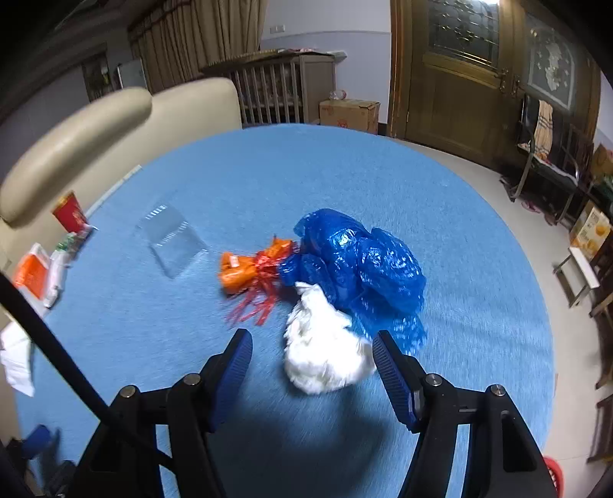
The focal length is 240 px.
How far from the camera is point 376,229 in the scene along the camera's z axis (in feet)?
0.487

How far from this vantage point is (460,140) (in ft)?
5.357

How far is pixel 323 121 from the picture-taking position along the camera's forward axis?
1720mm

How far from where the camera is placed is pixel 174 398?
0.061 metres

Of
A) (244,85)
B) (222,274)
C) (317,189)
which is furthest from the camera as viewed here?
(244,85)

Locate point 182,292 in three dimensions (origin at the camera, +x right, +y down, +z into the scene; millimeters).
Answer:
(-119, 21, 197)

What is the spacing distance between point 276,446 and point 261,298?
4.45 inches

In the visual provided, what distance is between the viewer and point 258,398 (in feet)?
0.450

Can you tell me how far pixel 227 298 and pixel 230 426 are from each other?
0.104m

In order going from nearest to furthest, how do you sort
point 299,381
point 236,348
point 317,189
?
point 236,348 → point 299,381 → point 317,189

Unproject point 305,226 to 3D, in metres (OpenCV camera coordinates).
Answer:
(-0.003, -0.029, 0.154)

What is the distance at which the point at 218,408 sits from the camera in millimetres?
66

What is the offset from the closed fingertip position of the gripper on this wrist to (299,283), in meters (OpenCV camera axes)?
(-0.007, -0.028, 0.014)

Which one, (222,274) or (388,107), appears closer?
(222,274)

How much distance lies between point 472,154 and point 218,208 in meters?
2.402

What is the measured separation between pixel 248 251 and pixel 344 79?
234.3 cm

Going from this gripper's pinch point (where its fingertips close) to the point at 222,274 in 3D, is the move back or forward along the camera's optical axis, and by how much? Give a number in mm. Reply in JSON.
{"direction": "forward", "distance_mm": 42}

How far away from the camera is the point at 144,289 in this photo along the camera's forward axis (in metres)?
0.201

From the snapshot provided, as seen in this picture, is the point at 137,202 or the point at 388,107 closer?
the point at 137,202

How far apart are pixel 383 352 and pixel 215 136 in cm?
61.9

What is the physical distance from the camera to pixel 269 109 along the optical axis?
163.2 centimetres

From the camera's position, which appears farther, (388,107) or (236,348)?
(388,107)

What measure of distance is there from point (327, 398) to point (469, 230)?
23.9 cm

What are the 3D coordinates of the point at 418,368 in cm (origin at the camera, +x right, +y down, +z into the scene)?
(4.3, 3.9, 8.2)

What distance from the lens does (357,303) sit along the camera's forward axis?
144 millimetres

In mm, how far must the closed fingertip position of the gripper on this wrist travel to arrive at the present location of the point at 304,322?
10

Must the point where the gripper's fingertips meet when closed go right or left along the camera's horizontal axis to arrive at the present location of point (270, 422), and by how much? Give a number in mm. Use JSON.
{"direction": "left", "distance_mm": 26}
